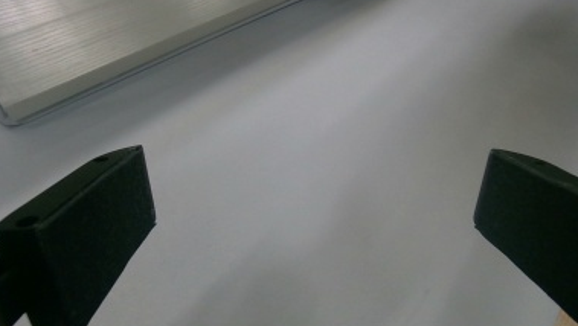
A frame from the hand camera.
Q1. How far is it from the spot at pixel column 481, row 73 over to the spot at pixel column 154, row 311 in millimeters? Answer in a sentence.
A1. The distance is about 254 millimetres.

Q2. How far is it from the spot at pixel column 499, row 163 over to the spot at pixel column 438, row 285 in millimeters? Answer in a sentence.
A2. The distance is about 87 millimetres.

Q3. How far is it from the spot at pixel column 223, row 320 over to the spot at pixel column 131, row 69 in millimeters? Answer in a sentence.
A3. The distance is about 160 millimetres.

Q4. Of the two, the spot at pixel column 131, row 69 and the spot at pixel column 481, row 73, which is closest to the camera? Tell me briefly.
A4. The spot at pixel column 131, row 69, I think.

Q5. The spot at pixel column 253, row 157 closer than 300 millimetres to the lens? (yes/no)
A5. Yes.

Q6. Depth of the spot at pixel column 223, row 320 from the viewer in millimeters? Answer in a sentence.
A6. It's roughly 127 millimetres from the lens.

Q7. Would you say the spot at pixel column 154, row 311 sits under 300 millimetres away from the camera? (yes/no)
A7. Yes.

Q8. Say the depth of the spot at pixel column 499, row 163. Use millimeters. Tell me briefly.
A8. About 75 millimetres.

